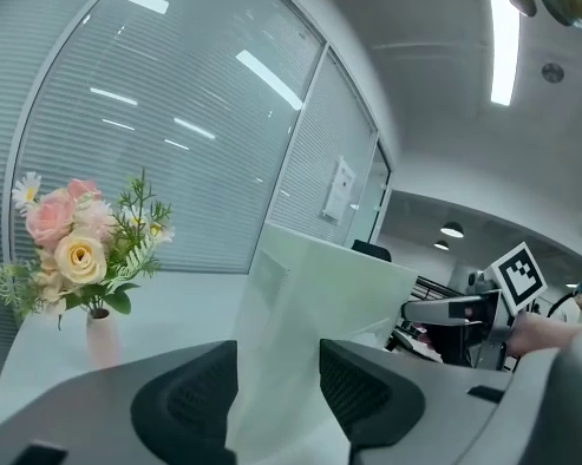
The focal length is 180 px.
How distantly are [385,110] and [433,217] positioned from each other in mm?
5695

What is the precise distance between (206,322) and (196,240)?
433 millimetres

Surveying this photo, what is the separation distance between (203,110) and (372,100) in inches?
70.10

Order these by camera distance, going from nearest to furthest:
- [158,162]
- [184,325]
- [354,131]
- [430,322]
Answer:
[430,322], [184,325], [158,162], [354,131]

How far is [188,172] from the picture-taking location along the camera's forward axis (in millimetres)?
669

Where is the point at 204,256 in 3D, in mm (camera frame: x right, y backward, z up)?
(-418, -807, -111)

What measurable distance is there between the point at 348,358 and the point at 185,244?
827 mm

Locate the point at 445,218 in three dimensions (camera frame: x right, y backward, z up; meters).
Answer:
(5.614, -5.494, 0.644)

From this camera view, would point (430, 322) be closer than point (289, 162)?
Yes

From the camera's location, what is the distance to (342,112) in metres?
1.327

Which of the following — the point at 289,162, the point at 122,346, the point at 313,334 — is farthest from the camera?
the point at 289,162

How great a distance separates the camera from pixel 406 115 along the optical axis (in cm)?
258.7

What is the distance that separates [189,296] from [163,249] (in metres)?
0.267

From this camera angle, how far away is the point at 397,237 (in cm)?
653.4

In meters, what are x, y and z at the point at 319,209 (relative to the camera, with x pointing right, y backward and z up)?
(0.221, -1.401, 0.182)

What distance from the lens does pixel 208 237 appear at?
0.802 metres

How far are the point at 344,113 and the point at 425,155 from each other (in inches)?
84.75

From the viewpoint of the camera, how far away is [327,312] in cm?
9.9

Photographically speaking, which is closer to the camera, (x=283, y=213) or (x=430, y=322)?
(x=430, y=322)

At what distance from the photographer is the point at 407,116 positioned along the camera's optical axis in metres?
2.645

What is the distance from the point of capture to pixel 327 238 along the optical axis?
5.270 feet

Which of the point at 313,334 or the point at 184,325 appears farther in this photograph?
the point at 184,325

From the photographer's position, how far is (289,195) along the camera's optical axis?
3.688 feet
